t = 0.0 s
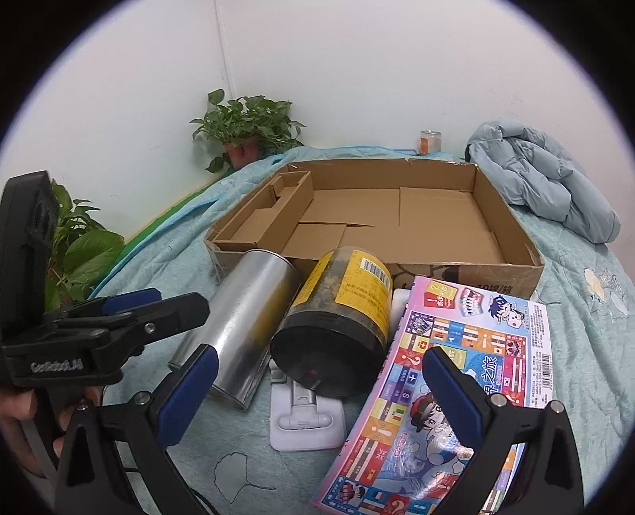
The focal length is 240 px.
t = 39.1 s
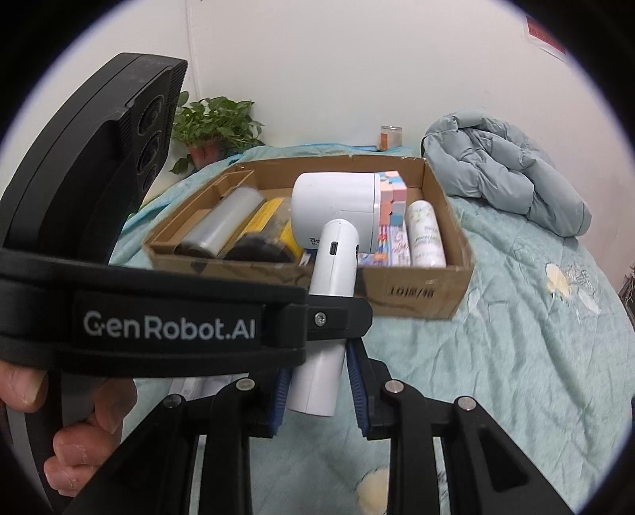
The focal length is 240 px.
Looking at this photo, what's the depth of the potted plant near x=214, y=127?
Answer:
Somewhere near 727 millimeters.
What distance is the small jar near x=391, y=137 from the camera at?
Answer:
The camera is 778 millimeters from the small jar near x=391, y=137.
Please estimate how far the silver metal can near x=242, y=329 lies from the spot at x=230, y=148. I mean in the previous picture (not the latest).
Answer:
Just about 942 millimeters.
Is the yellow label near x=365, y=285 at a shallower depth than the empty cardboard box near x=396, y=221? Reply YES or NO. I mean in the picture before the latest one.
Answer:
YES
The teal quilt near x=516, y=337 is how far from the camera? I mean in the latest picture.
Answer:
201 millimeters from the camera.
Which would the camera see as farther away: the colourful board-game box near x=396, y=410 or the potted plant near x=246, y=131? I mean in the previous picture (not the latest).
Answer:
I'd go with the potted plant.
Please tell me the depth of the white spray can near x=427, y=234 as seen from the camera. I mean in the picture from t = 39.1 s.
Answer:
It's roughly 283 millimeters from the lens.
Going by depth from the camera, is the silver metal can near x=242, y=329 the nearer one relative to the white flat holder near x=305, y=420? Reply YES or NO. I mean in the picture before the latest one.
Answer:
NO
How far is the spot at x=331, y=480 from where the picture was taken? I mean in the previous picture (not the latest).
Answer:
Estimated at 94 millimeters.
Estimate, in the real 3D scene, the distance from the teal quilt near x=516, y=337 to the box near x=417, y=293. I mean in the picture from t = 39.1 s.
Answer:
Looks like 138 millimeters.
